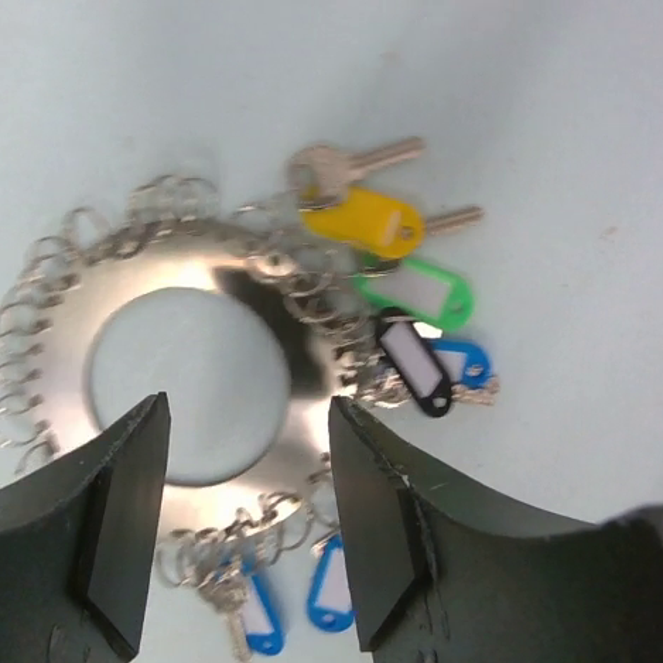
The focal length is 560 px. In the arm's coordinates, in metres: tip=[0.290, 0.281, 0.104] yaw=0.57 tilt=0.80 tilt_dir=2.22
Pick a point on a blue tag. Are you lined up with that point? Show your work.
Blue tag: pixel (328, 607)
Spot straight below the gripper: (269, 361)
Offset right in the image ≈ 0.027 m
Offset up in the image ≈ -0.112 m
Image right, in the arm's axes = (cos(yaw), sin(yaw)) = (cos(0.57), sin(0.57)) = (0.842, 0.540)
Image up, in the arm's axes = (-sin(yaw), cos(yaw)) = (-0.540, 0.842)
Move = offset right × image right + offset up × image up = 0.027 × (0.842, 0.540) + (-0.112) × (-0.540, 0.842) = (0.083, -0.080) m
New position = tip + move = (0.290, 0.281) + (0.083, -0.080) = (0.373, 0.201) m
Distance to move = √(0.083² + (-0.080)²) = 0.115 m
Lined up (within 0.02 m)? 0.115 ≥ 0.02, so no
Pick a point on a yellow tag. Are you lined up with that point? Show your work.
Yellow tag: pixel (379, 225)
Spot straight below the gripper: (269, 361)
Offset right in the image ≈ 0.046 m
Offset up in the image ≈ 0.056 m
Image right, in the arm's axes = (cos(yaw), sin(yaw)) = (cos(0.57), sin(0.57)) = (0.842, 0.540)
Image up, in the arm's axes = (-sin(yaw), cos(yaw)) = (-0.540, 0.842)
Move = offset right × image right + offset up × image up = 0.046 × (0.842, 0.540) + 0.056 × (-0.540, 0.842) = (0.008, 0.072) m
New position = tip + move = (0.290, 0.281) + (0.008, 0.072) = (0.298, 0.353) m
Distance to move = √(0.008² + 0.072²) = 0.072 m
Lined up (within 0.02 m)? 0.072 ≥ 0.02, so no
